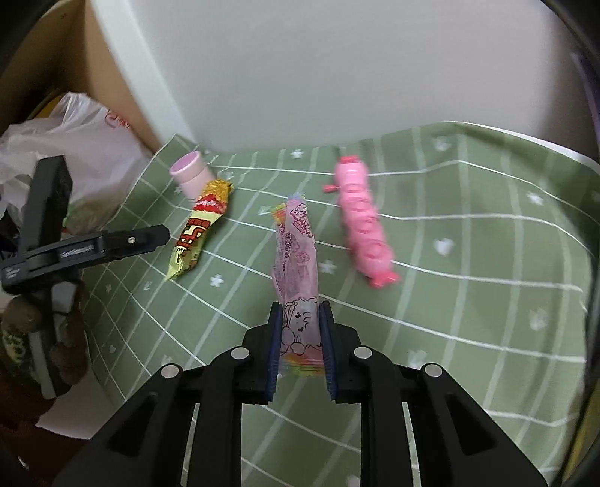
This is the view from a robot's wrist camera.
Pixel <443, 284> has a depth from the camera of 6 inches.
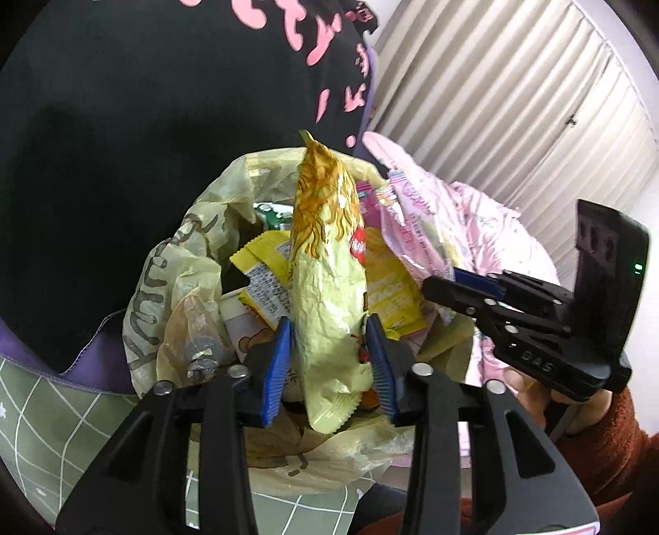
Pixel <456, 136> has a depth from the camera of 59 inches.
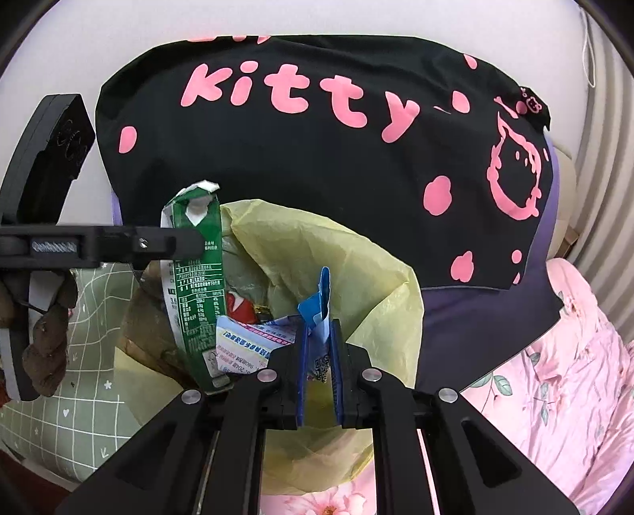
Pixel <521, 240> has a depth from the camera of 18 inches.
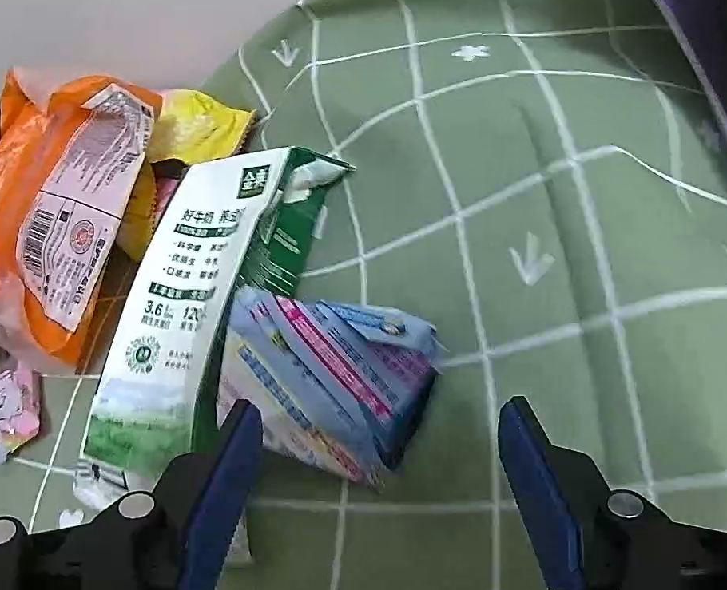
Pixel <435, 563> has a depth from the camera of 5 inches.
